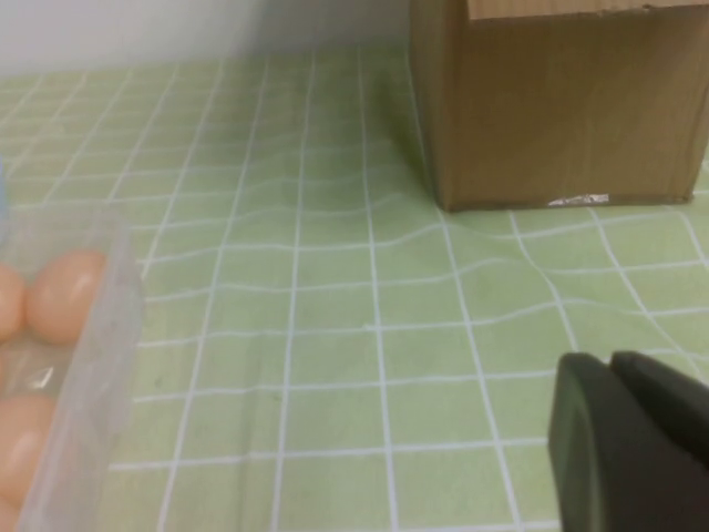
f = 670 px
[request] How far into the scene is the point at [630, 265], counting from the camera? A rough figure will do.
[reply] Around 382 mm.
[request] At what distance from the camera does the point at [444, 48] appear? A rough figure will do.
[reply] Around 379 mm.
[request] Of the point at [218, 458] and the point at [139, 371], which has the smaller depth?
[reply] The point at [218, 458].
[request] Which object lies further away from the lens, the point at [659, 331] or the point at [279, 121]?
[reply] The point at [279, 121].
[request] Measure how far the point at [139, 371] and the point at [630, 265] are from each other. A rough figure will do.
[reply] Around 276 mm.
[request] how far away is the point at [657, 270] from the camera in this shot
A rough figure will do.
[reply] Around 376 mm.
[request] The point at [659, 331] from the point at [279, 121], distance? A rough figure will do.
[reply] Around 359 mm.
